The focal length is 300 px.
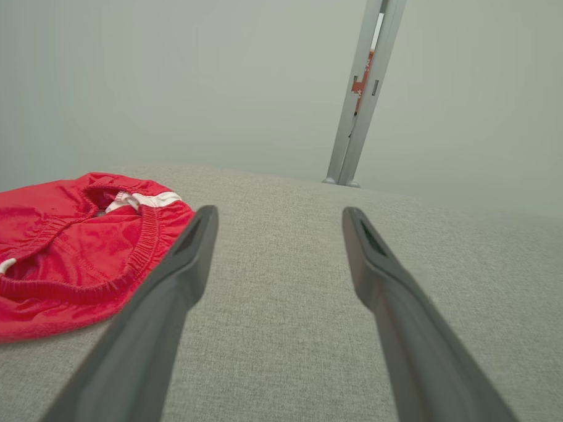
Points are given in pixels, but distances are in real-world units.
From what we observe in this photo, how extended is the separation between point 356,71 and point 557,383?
63.8cm

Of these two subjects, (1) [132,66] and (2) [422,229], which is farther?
(1) [132,66]

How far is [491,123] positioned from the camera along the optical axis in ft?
2.431

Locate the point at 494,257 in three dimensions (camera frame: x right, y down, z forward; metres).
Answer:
(0.246, 0.054, 0.352)

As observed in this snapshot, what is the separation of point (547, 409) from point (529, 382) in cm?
1.9

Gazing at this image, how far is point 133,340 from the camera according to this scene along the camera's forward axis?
0.060m

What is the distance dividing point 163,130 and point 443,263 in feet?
2.229

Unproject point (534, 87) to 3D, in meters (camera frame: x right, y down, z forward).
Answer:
(0.597, -0.290, 0.697)

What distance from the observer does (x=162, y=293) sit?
7.0cm

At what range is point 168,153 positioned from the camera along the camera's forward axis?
773 mm

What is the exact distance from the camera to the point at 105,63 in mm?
658

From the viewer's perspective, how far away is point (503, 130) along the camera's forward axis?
0.749m

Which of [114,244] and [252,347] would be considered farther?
[114,244]

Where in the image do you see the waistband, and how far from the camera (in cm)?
[142, 256], 25.4 cm

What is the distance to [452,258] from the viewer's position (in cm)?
33.6

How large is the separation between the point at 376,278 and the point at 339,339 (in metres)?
0.175

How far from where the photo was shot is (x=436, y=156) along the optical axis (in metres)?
0.784

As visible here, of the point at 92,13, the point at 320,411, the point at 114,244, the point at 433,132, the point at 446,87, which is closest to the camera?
the point at 320,411
